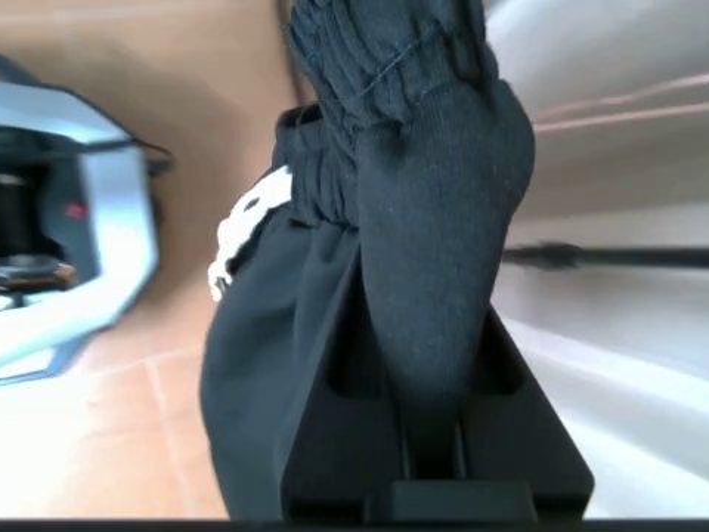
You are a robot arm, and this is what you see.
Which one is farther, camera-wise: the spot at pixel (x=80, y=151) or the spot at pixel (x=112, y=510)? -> The spot at pixel (x=112, y=510)
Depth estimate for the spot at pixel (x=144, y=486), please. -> 122.7 centimeters
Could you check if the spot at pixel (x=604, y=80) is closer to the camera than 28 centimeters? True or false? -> False
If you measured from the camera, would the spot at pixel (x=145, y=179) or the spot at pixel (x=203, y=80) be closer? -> The spot at pixel (x=145, y=179)
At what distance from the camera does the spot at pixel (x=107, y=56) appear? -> 115.1 centimeters
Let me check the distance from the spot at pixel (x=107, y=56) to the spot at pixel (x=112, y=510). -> 111.8 centimeters
